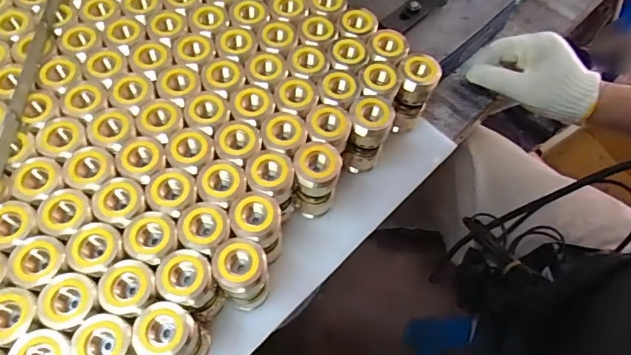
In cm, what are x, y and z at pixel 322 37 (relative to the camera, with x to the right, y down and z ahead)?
(0.7, -14.3, 45.7)

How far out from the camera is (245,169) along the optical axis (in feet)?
1.29

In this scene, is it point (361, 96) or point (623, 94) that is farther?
point (623, 94)

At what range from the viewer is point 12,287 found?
332 millimetres

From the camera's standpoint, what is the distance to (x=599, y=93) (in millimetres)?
484

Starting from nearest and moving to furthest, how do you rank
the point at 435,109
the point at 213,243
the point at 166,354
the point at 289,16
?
the point at 166,354, the point at 213,243, the point at 289,16, the point at 435,109

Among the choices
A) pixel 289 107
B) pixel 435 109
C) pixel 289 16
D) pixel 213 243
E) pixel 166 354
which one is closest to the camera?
pixel 166 354

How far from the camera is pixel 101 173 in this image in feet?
1.25

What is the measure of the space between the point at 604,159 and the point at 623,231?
607mm

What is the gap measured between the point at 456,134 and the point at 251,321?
309 mm

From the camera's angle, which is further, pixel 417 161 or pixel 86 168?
pixel 417 161

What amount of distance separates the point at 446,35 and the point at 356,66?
5.91 inches

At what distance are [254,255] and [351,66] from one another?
20.9 centimetres

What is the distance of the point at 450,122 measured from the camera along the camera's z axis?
53.1 cm

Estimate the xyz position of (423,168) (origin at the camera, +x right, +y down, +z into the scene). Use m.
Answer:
(0.119, -0.010, 0.494)

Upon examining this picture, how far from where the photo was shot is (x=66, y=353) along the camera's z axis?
31.4cm

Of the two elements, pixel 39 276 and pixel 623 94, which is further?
pixel 623 94

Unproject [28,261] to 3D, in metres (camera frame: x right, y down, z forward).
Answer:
(-0.218, 0.064, 0.341)

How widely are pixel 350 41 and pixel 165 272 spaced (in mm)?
283

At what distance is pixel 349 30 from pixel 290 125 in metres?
0.13

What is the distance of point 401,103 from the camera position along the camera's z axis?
46.6 centimetres

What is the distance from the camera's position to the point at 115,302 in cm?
33.1

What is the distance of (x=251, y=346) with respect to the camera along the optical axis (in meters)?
0.40
